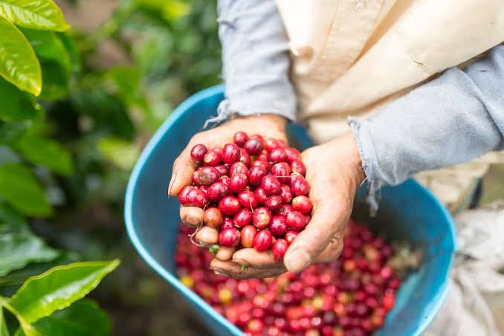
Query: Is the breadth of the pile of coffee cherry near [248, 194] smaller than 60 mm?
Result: No
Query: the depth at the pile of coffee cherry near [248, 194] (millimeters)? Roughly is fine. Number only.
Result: 572
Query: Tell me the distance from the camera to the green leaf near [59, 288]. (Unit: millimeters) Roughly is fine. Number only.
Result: 535
